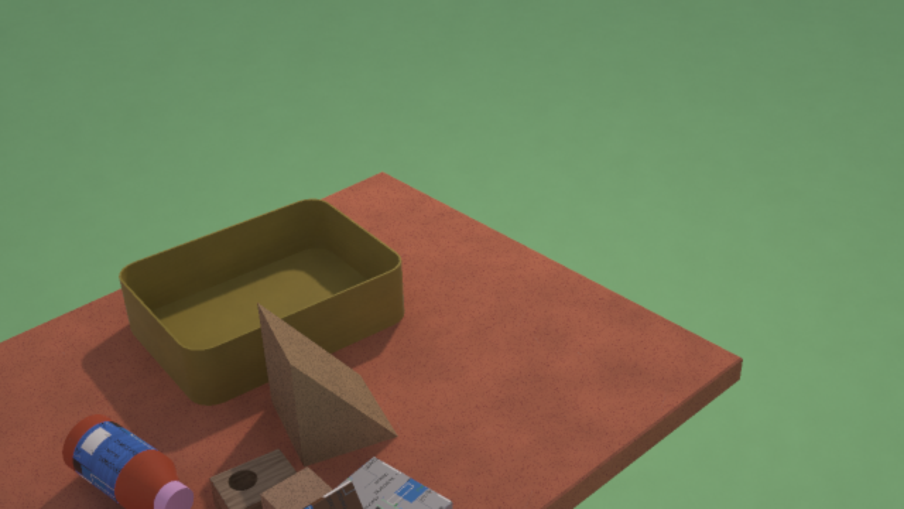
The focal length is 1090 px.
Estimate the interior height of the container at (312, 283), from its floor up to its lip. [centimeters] 6.3
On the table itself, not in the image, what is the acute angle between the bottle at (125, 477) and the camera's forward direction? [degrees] 50
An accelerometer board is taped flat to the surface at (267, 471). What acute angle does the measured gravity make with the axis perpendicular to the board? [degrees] 0
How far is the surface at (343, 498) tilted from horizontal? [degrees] 57
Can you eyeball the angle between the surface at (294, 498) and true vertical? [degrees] 90
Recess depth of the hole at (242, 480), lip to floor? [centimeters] 1.7
